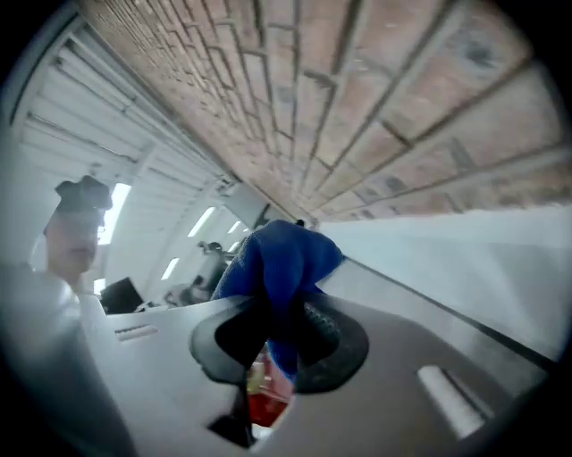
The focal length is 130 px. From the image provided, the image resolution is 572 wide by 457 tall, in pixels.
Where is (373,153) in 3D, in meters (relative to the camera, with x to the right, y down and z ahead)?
(0.135, -0.109, 0.170)

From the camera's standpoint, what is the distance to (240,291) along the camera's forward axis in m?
0.094

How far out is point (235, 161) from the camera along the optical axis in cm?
128.2

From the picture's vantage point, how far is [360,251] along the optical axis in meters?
0.583

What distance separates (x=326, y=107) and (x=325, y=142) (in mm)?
76

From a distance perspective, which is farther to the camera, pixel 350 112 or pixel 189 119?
pixel 189 119

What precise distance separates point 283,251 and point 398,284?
620mm

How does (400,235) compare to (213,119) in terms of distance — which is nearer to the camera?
(400,235)

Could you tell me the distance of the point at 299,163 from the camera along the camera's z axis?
15.22 inches

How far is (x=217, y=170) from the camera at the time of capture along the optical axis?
2542 millimetres

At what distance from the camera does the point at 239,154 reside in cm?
86.5

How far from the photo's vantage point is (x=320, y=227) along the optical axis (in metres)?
0.941

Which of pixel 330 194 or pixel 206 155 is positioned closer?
pixel 330 194

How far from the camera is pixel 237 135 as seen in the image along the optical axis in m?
0.532

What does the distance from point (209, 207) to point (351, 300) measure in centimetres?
367.4

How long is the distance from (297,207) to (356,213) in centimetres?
70.5

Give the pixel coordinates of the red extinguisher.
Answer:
[269, 402]

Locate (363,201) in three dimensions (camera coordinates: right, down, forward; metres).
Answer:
(0.196, -0.058, 0.305)

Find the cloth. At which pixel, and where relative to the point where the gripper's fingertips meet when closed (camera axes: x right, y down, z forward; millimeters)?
(281, 260), offset (5, -27, -10)
